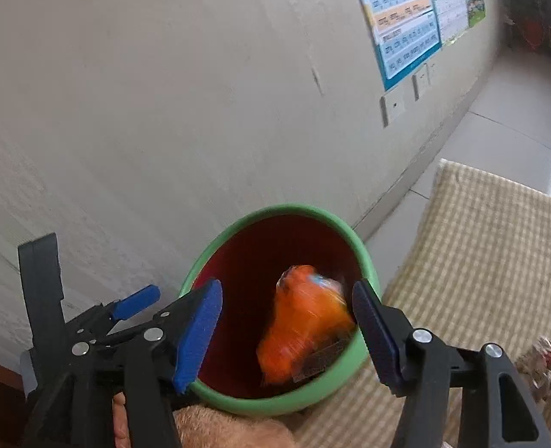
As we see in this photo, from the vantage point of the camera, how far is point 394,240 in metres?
0.754

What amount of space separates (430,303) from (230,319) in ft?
0.941

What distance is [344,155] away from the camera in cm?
57.1

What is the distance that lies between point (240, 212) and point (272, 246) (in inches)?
5.14

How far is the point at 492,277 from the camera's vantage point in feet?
0.645

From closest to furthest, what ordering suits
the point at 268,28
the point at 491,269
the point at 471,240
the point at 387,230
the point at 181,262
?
the point at 491,269 < the point at 471,240 < the point at 268,28 < the point at 181,262 < the point at 387,230

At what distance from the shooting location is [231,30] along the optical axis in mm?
301

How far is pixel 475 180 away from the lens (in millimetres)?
263

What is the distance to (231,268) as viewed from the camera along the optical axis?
0.380 metres

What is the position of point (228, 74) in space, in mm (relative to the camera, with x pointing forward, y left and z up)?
(338, 71, 217)

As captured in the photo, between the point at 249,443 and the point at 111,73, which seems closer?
the point at 249,443

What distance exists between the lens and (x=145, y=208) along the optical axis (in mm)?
367

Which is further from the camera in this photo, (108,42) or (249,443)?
(108,42)

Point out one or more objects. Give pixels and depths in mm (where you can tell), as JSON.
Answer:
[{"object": "tan fuzzy cloth", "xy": [233, 444]}, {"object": "bin", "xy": [327, 392], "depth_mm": 188}, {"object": "bench", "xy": [499, 251], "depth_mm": 206}]

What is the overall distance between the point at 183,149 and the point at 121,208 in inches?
5.04

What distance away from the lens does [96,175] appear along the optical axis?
298mm

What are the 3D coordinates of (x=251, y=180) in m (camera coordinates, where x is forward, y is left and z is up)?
(0.457, 0.043, 0.077)

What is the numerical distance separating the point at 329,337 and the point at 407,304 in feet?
0.277
